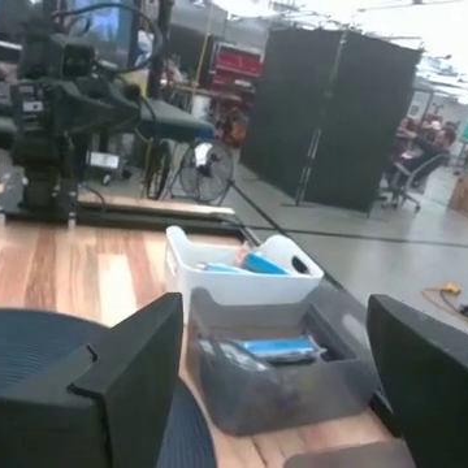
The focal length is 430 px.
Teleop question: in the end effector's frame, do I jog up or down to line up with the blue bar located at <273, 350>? In the tool frame, the vertical direction toward the blue bar located at <273, 350> is down.
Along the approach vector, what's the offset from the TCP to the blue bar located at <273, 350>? Counting only the direction the gripper points, the blue bar located at <273, 350> is ahead of the jaw tips by 12.1 inches.
